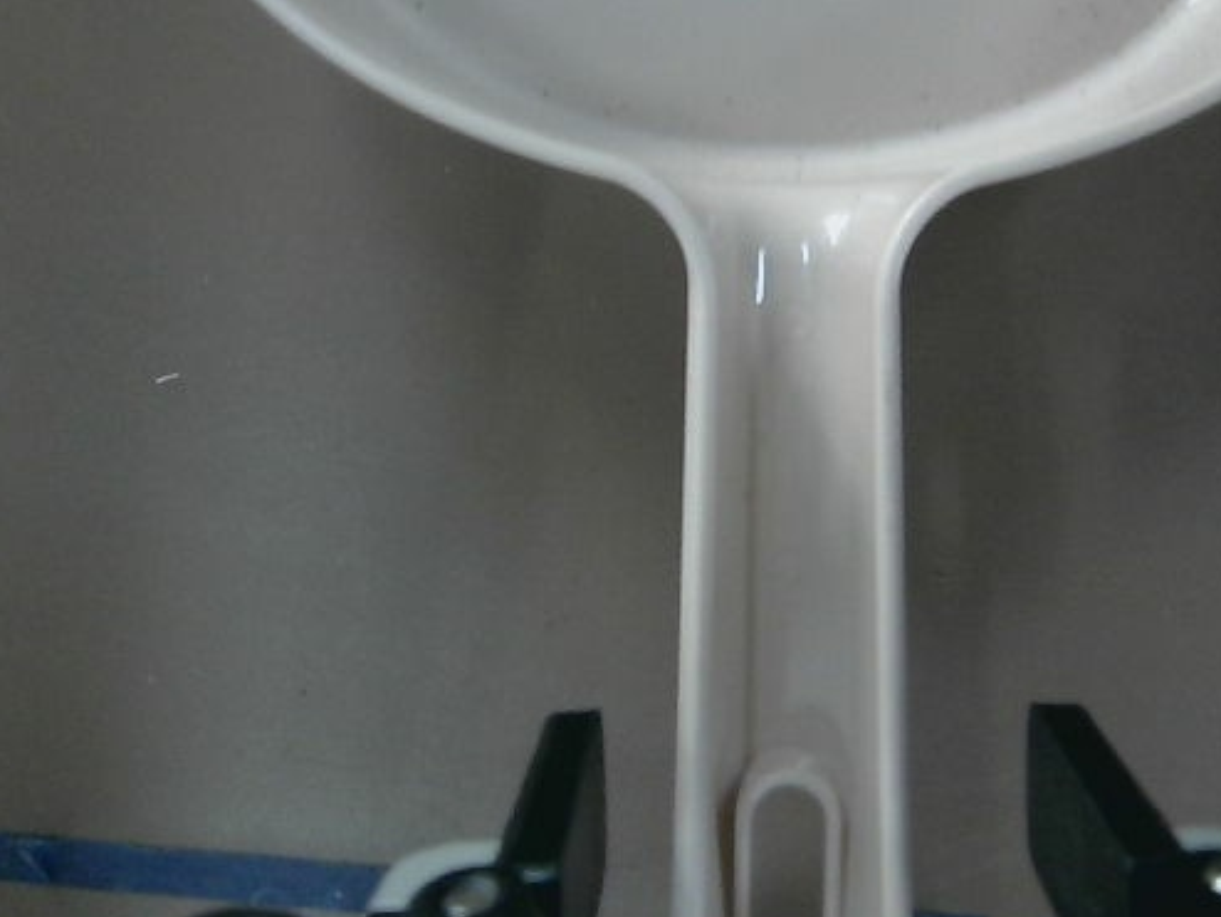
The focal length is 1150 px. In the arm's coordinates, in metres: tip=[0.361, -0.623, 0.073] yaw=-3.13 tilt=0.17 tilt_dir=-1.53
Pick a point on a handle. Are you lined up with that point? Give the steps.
Handle: at (789, 661)
Going straight down, the gripper lands at: (809, 756)
Gap right in the image: about -0.002 m
Gap up in the image: about 0.013 m
Image right, in the arm's axes = (cos(yaw), sin(yaw)) = (cos(-3.13), sin(-3.13)) = (-1.000, -0.012)
Image up, in the arm's axes = (-sin(yaw), cos(yaw)) = (0.012, -1.000)
Move = gap right * image right + gap up * image up = -0.002 * (-1.000, -0.012) + 0.013 * (0.012, -1.000) = (0.002, -0.013) m
Target = tip + move = (0.361, -0.623) + (0.002, -0.013) = (0.363, -0.636) m
Distance to move = sqrt(0.002^2 + (-0.013)^2) = 0.013 m
Lined up (within 0.02 m)? 0.013 < 0.02, so yes
